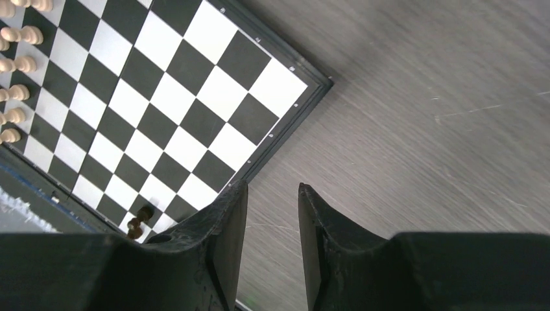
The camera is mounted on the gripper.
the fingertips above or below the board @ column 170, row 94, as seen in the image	below
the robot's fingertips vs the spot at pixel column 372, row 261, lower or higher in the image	higher
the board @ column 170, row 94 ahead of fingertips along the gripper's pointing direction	12.6 cm
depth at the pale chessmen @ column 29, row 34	26.0 cm
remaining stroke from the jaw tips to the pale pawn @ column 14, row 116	15.2 cm
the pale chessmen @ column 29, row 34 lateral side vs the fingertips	left
